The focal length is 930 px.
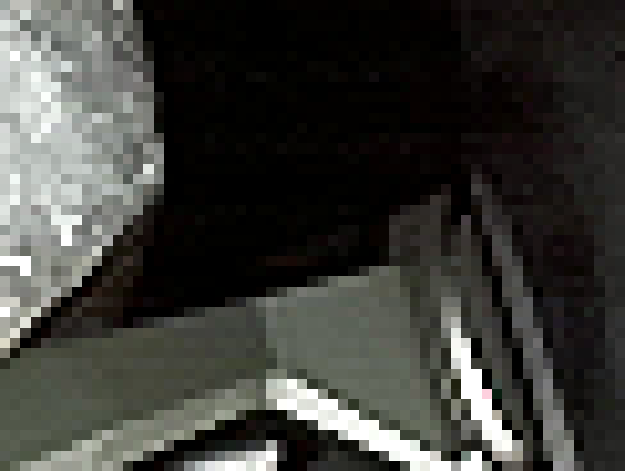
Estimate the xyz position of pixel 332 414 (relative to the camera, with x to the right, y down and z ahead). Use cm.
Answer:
(0.7, 5.8, 30.9)

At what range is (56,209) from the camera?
337 millimetres

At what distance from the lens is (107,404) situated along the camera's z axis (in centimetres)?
22.9

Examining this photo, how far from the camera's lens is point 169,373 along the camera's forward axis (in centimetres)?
25.0

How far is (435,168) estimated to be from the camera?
44.0 cm

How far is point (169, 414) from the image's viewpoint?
0.811ft

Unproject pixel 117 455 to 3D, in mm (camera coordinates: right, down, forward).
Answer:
(-45, 51, 228)

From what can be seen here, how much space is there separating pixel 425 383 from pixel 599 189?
12.6cm

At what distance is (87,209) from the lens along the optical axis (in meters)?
0.342

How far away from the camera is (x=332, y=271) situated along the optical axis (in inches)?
15.20

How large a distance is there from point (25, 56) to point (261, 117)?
0.604ft

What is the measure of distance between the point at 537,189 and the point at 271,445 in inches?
6.87

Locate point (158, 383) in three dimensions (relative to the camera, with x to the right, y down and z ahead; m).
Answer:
(-0.039, 0.038, 0.247)

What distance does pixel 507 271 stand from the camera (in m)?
0.390

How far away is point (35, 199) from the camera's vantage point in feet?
1.093
